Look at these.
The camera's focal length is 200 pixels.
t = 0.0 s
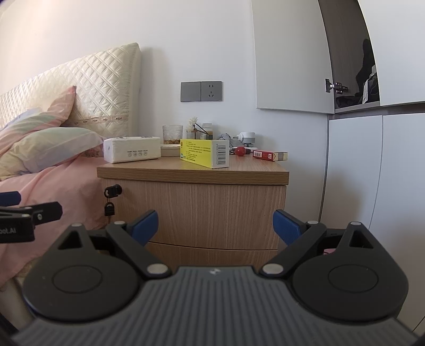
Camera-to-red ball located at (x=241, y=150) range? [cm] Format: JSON {"answer_cm": 57.9}
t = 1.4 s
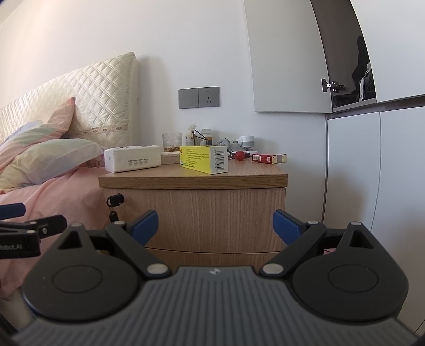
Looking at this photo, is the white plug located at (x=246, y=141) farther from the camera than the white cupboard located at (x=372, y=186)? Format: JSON {"answer": true}
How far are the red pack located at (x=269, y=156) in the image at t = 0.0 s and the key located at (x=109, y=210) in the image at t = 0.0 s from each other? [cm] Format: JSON {"answer_cm": 39.3}
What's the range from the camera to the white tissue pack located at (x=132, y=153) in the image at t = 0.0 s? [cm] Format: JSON {"answer_cm": 44.7}
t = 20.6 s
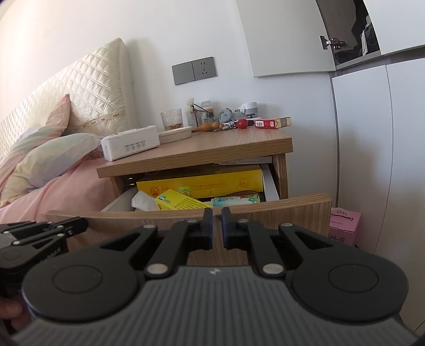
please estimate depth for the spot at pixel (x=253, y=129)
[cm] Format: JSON {"answer_cm": 47.8}
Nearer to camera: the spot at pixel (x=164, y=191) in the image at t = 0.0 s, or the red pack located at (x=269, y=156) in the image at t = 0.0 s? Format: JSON {"answer": "spot at pixel (x=164, y=191) in the image at t = 0.0 s"}
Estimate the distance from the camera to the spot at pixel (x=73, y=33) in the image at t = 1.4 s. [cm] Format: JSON {"answer_cm": 76.6}
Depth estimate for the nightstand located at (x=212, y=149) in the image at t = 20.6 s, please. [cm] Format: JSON {"answer_cm": 33.0}
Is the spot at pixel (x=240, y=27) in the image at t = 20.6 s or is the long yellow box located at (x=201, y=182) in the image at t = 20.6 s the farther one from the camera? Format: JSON {"answer": "spot at pixel (x=240, y=27) in the image at t = 20.6 s"}
